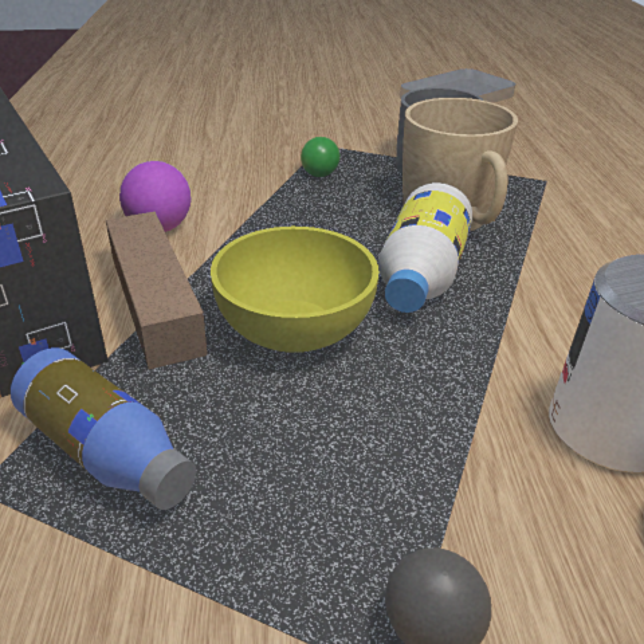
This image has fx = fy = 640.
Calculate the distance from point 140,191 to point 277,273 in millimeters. Around 153 mm.
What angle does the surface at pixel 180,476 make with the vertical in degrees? Around 0°.
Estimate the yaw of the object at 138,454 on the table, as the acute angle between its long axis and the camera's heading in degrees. Around 54°.
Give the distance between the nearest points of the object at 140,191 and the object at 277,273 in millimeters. Around 110 mm.
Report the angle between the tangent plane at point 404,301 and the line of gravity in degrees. Around 0°.
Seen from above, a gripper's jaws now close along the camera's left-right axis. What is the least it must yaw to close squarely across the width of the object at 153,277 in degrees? Around 25°.
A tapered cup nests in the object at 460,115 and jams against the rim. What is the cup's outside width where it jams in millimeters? Around 90 mm.
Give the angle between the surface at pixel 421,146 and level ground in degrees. Around 87°.
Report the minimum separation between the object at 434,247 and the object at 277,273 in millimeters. Around 10 mm.
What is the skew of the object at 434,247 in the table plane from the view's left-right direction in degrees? Around 72°.
